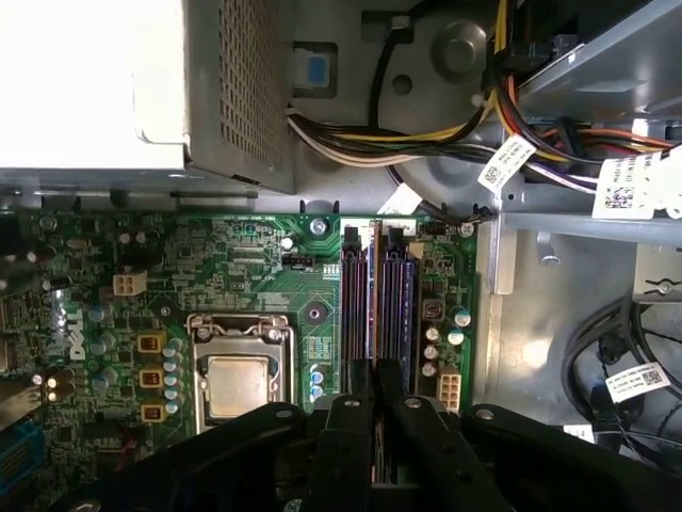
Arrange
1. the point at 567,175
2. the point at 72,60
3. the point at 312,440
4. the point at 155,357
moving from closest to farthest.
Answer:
the point at 72,60, the point at 312,440, the point at 567,175, the point at 155,357

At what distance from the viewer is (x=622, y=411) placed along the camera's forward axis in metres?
0.207

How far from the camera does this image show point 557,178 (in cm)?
18.9

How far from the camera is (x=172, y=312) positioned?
0.694ft

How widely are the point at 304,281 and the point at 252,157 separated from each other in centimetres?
10.5

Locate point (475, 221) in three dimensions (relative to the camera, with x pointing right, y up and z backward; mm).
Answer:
(65, 19, -204)

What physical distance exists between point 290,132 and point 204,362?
0.395ft

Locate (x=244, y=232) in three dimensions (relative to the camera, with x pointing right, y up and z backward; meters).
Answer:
(-0.048, 0.014, -0.207)

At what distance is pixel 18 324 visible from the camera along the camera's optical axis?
0.213m

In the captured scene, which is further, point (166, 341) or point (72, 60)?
point (166, 341)

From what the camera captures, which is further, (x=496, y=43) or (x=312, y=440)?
(x=496, y=43)

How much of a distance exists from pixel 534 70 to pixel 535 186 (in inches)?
2.91

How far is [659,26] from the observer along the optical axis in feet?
0.320

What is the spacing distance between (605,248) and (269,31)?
20.2 centimetres

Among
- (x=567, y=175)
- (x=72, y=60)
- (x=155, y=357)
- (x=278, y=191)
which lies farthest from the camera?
(x=155, y=357)

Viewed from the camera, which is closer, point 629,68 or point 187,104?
point 187,104

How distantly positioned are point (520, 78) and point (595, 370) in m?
0.170

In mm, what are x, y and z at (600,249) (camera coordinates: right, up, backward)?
(140, 6, -227)

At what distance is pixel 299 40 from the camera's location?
0.203m

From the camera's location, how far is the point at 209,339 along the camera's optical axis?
21.0cm

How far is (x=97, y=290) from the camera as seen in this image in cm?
21.0

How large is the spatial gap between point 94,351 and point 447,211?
0.617ft

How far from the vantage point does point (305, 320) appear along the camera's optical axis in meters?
0.213
